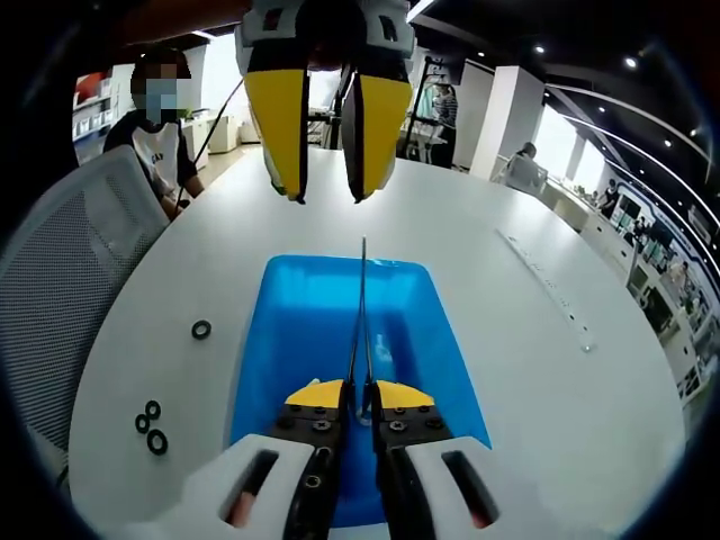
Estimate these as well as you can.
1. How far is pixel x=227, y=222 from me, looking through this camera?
29.3 centimeters
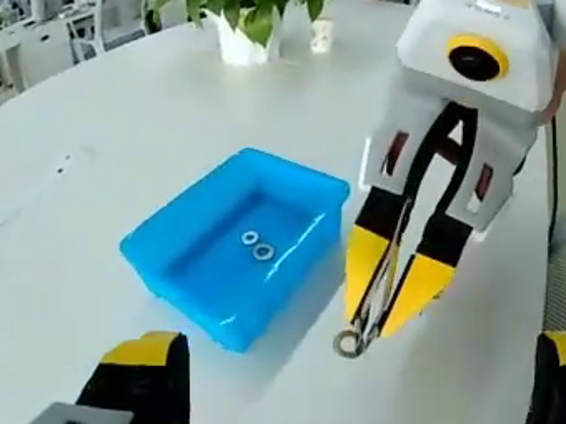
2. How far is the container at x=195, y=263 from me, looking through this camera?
30.6 centimeters
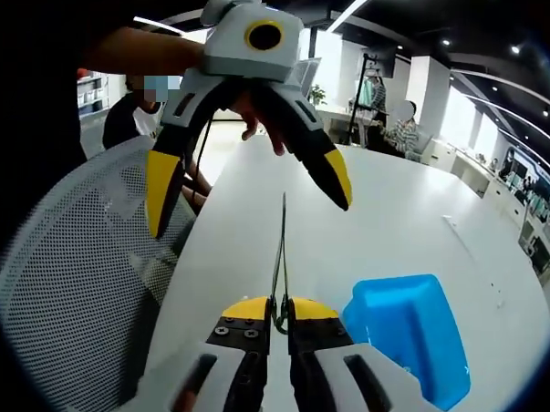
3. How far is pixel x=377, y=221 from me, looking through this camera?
32.9 centimeters
